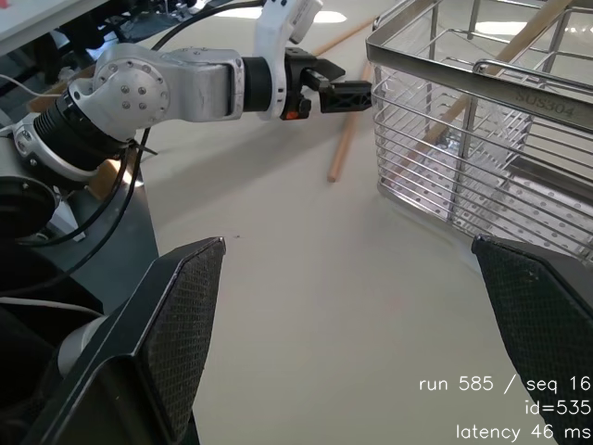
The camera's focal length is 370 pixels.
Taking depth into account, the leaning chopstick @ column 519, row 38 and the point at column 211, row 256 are one hundred ninety-three millimetres apart.
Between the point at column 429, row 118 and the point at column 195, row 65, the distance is one hundred eighty-two millimetres.
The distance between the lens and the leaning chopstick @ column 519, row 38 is one hundred eighty-three millimetres.
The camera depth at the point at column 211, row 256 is ninety-one millimetres.
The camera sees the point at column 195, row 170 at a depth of three hundred seventy-nine millimetres.
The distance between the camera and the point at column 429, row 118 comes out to two hundred eleven millimetres.
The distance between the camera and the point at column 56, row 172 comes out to three hundred six millimetres.
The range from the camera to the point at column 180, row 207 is three hundred fifty-two millimetres.
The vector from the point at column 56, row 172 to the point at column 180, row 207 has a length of one hundred five millimetres.
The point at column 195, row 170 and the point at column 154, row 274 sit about three hundred twenty-three millimetres from each other.
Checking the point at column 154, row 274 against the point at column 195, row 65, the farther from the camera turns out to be the point at column 195, row 65.
